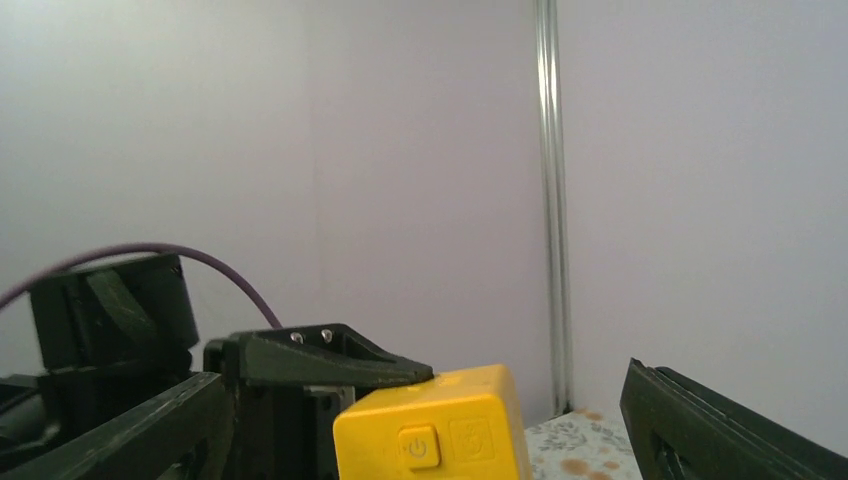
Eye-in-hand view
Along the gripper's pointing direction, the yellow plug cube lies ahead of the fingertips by 25 mm.
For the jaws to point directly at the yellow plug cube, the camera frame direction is down.
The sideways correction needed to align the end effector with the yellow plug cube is 1 mm to the right.
